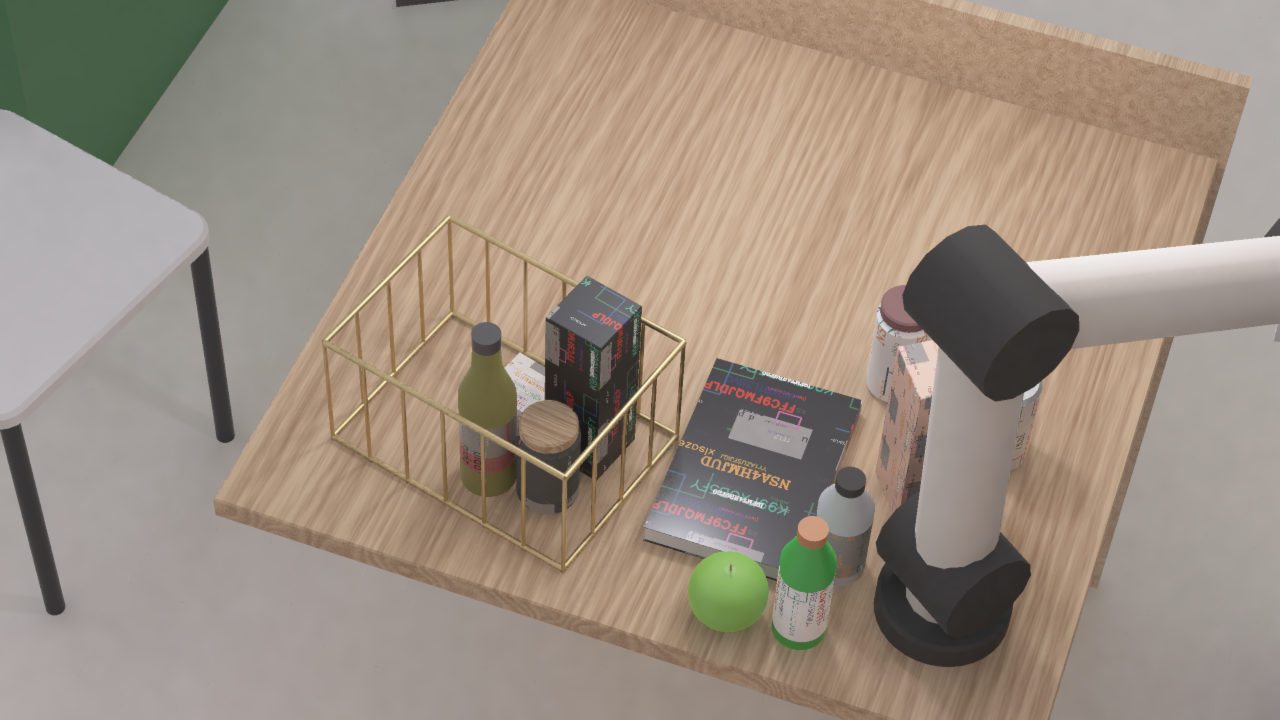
> How far away from the viewer does the point at (972, 395) sit?
About 7.4 feet.
> What's the camera depth reading for the book at pixel (751, 465)?
About 8.8 feet.
> Could you estimate how far the jar at pixel (552, 446) is from the camera?
About 8.4 feet.
> Work out how far the bottle at pixel (804, 586) is from the jar at pixel (552, 446).
About 1.0 feet.
